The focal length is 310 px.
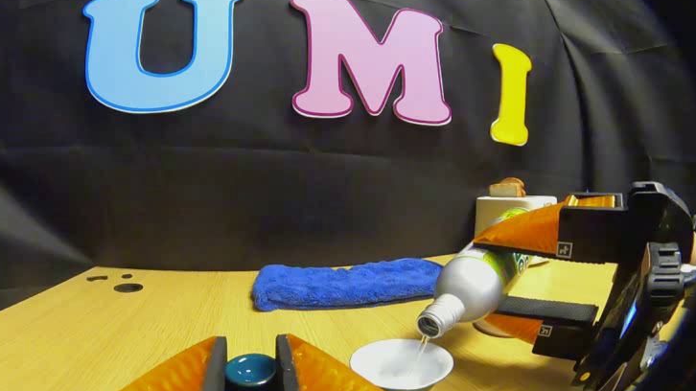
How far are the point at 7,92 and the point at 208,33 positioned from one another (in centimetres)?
45.9

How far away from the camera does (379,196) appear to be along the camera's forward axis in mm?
693

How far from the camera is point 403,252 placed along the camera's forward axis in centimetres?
75.7

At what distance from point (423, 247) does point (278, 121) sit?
0.495 m

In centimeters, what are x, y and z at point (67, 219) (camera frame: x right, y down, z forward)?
(-55.3, 5.7, 43.5)

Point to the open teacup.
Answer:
[402,365]

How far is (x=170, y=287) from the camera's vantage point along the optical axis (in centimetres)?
47.8

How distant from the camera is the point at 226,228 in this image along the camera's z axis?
1.913ft

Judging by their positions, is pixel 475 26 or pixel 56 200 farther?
pixel 475 26

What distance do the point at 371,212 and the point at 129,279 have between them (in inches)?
21.37

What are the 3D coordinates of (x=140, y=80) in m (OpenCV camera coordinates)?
(-0.354, -0.244, 0.429)

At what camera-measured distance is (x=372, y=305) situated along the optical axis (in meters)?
0.463

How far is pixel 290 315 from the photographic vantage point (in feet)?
1.378

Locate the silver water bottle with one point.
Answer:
(472, 293)

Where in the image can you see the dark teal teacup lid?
[250, 379]

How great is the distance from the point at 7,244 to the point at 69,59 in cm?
45.9

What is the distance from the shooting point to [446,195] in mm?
766

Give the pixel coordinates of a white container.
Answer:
(489, 215)

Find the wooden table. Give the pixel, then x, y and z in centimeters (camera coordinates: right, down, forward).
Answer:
(61, 346), at (-29.3, 19.6, 18.8)

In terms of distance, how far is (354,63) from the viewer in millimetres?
600

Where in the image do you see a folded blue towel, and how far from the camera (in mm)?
[344,284], 510 mm

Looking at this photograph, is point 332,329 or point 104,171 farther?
point 104,171

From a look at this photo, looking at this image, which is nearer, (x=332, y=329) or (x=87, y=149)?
(x=332, y=329)
